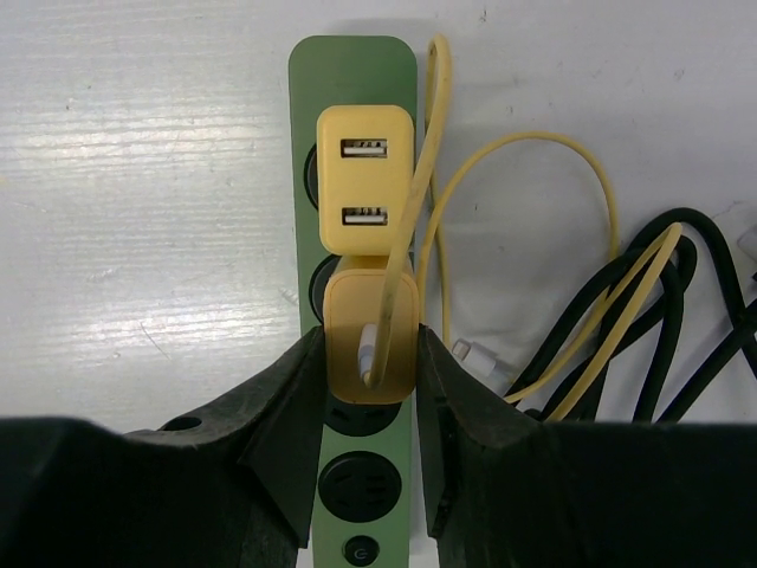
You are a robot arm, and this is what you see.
State the lateral offset of the green power strip at column 335, row 70 with respect to the gripper tips.
Answer:
left by 0.5 inches
what's the forward distance to the yellow adapter at column 367, row 141 from the fingertips along the gripper's pointing direction
Answer:
1.1 inches
If I'm looking through this camera, how far away is the green power strip at column 335, row 70?
Answer:
6.1 inches
